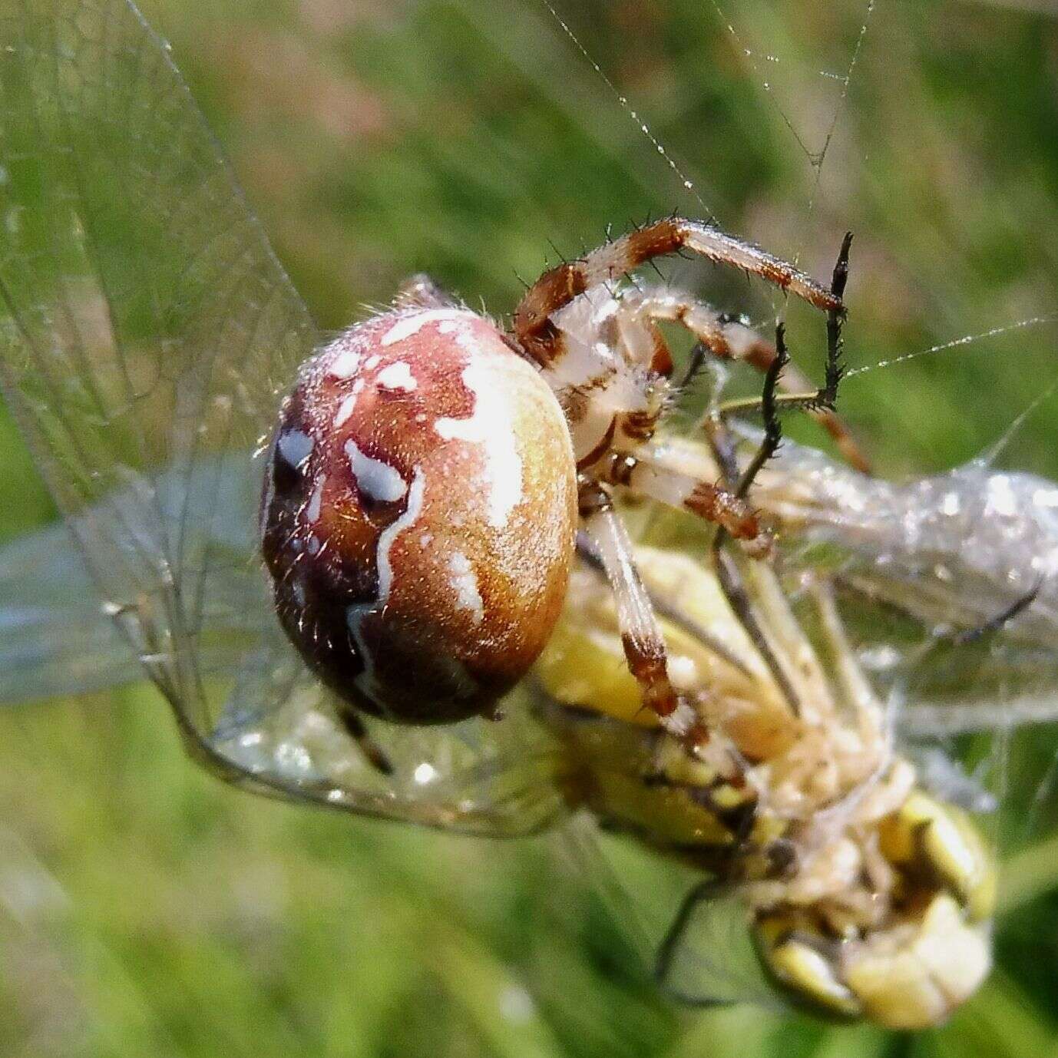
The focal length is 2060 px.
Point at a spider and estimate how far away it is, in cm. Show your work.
Position in the image: (498, 478)
Opposite edges: (295, 643), (850, 237)
Apparent size = √((850 - 295)² + (643 - 237)²) = 688 px
True size ≈ 2.0 cm
Distance = focal length × true size / apparent size = 2060 × 2.0 / 688 = 6.0 cm
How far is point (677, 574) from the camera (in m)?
0.072
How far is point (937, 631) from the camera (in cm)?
7.3
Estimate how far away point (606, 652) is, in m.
0.072
